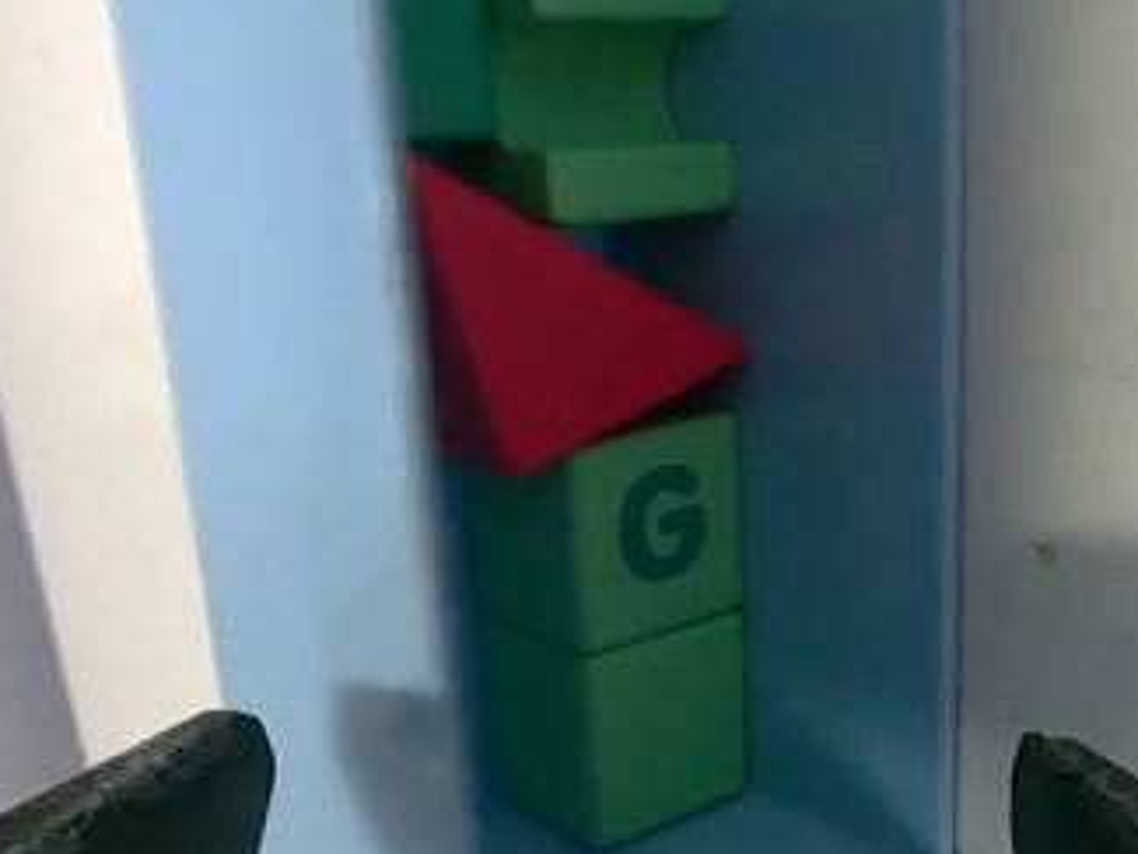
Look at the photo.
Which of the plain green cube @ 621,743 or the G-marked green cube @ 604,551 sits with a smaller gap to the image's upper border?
the G-marked green cube
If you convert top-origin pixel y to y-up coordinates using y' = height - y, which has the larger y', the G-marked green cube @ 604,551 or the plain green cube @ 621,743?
the G-marked green cube
